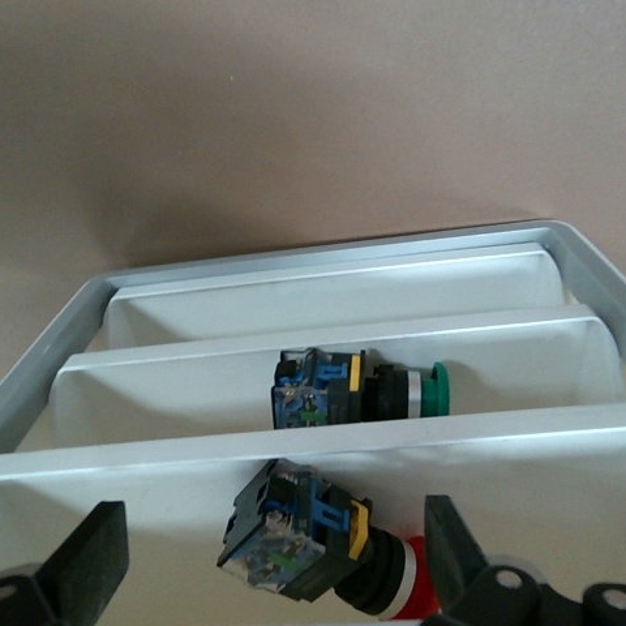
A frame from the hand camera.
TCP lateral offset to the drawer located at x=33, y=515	Left by 9.7 cm
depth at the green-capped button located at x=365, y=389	21.7 cm
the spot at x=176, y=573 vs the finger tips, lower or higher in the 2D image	Lower
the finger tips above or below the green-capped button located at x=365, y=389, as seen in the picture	Below
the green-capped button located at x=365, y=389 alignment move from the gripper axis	Right by 3.4 cm and up by 2.7 cm
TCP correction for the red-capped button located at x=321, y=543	Right by 1.4 cm and down by 1.0 cm
